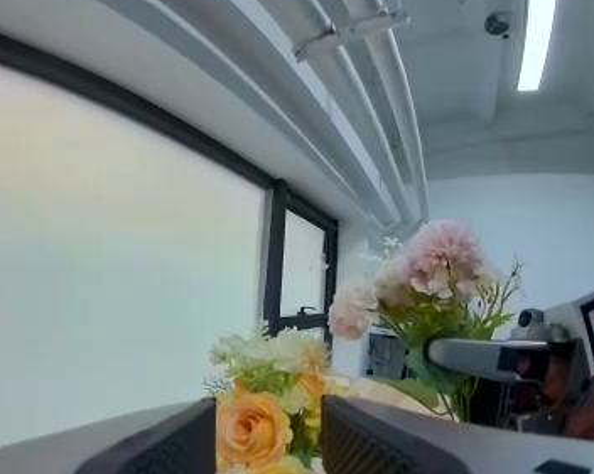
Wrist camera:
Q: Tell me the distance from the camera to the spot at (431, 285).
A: 0.19 meters
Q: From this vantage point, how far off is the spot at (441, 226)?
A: 0.20 meters
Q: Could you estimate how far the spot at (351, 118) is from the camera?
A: 1.28 meters
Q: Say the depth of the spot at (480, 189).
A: 2.73 meters
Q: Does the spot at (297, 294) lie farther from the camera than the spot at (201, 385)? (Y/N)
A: Y
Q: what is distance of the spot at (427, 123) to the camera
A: 3.24 meters
